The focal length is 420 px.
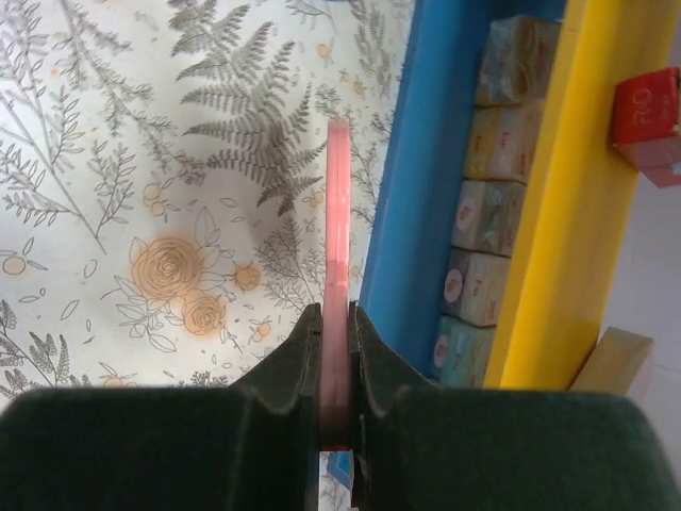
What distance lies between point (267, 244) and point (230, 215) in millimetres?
37

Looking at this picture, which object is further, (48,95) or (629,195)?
(629,195)

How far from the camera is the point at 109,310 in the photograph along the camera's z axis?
0.792 ft

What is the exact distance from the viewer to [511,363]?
0.930 feet

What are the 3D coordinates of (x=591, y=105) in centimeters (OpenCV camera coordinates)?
(17.4, -10.8, 28.8)

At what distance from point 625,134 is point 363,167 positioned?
0.200 m

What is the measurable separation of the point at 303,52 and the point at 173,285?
0.183 m

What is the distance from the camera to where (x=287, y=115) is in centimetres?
29.4

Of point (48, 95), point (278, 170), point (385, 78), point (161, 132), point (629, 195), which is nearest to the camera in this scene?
point (48, 95)

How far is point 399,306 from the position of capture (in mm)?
404

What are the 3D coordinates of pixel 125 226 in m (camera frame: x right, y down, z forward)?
(-0.124, -0.019, 0.238)

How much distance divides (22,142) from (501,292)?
378 millimetres

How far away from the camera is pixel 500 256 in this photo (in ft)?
1.326

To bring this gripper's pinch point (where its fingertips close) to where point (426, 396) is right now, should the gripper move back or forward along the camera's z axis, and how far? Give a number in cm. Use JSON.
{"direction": "back", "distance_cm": 11.5}

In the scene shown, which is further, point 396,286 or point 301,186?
point 396,286

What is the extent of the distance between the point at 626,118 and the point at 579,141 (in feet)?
0.189

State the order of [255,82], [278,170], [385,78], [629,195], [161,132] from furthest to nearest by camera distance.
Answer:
[629,195] > [385,78] > [278,170] > [255,82] > [161,132]

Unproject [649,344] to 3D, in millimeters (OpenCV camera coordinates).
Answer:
(285, 78, 382)

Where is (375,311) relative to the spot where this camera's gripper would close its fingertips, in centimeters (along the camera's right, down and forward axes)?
(3.3, 2.8, 23.3)

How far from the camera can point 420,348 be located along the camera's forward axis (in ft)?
1.440

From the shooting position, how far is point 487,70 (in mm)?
387

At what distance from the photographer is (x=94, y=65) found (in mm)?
213

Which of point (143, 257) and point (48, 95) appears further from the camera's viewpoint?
point (143, 257)

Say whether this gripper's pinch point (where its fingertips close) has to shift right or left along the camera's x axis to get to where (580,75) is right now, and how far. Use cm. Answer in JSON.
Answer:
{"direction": "right", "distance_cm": 15.7}

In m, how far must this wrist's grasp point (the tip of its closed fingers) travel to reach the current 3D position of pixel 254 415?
0.112

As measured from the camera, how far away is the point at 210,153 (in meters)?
0.263

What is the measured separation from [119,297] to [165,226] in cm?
4.9
